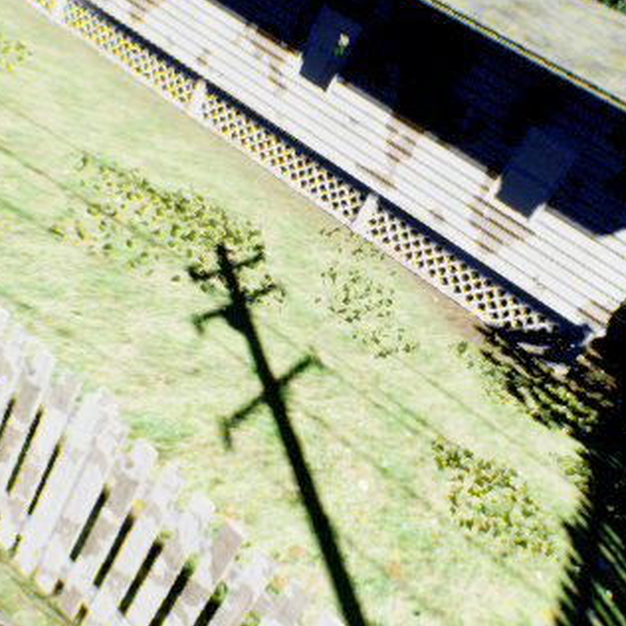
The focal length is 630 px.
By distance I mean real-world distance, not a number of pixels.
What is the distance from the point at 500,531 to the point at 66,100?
10175 millimetres

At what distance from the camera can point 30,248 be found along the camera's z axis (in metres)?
6.69

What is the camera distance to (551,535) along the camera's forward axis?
682cm

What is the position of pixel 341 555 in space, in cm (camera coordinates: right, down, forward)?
(24, 192, 503)

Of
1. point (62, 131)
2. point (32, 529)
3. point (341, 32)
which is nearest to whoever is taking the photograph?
point (32, 529)

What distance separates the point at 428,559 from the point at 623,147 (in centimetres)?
856

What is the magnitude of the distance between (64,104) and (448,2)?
6923 millimetres

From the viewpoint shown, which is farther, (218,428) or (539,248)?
(539,248)

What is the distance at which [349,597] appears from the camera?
4.69 metres

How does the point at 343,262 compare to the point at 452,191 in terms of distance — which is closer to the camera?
the point at 343,262

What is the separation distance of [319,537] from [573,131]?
9163mm

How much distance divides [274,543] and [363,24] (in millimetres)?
10997

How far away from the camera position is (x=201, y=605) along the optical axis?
3.05m

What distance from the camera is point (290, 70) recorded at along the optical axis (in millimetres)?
13590

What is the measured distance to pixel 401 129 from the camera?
41.5ft

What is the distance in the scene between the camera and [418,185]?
12.6m

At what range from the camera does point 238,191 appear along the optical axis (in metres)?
12.0

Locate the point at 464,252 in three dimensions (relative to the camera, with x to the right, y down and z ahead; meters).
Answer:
(3.03, -1.20, 12.48)

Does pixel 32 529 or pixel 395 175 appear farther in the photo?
pixel 395 175

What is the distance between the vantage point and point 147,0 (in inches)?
592

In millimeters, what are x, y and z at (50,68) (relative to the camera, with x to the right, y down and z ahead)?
(-5198, -4874, 12810)

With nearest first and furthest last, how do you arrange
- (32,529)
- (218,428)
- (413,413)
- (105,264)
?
1. (32,529)
2. (218,428)
3. (105,264)
4. (413,413)

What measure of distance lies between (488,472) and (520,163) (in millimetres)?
16151
